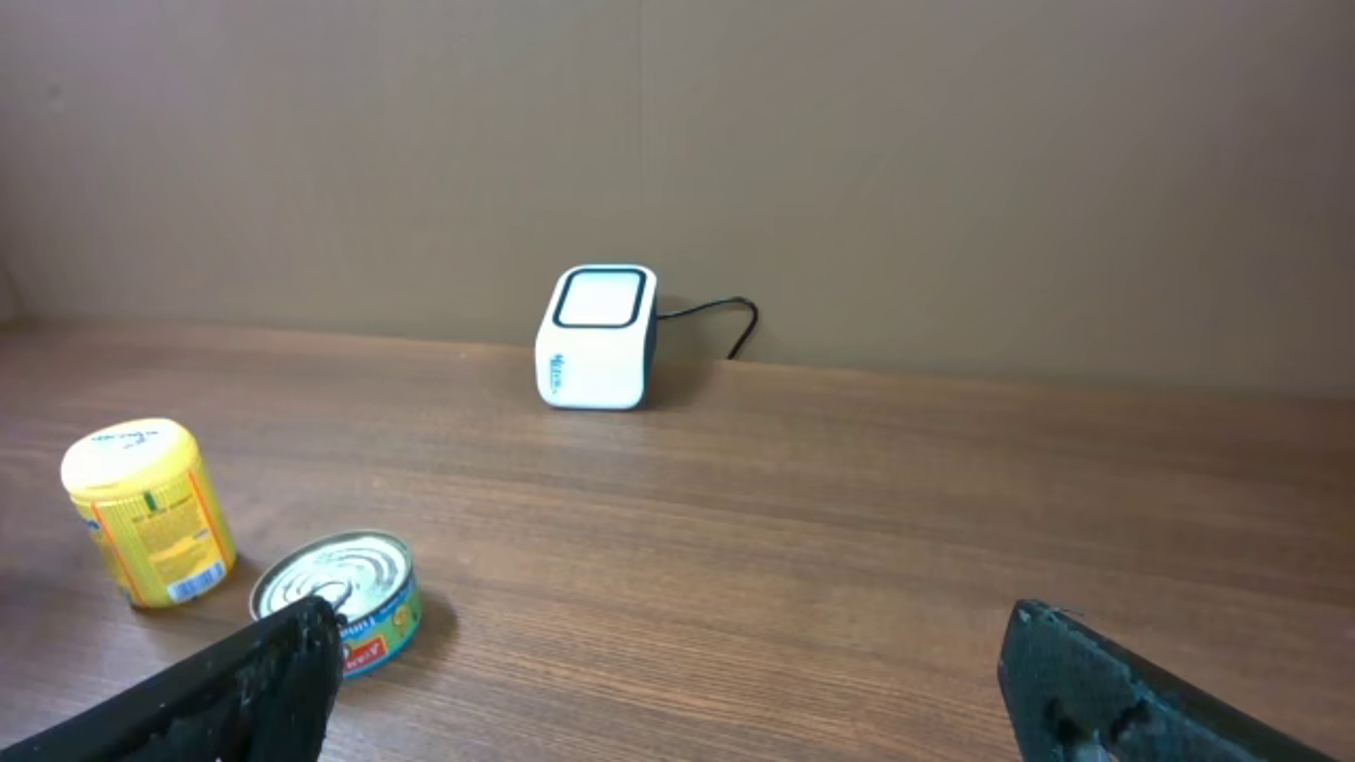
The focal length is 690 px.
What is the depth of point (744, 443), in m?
0.50
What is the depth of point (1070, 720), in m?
0.08
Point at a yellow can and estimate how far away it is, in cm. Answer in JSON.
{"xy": [134, 468], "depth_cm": 33.6}
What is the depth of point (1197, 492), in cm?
43.0
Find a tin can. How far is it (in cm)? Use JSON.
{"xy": [350, 570], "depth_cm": 34.0}
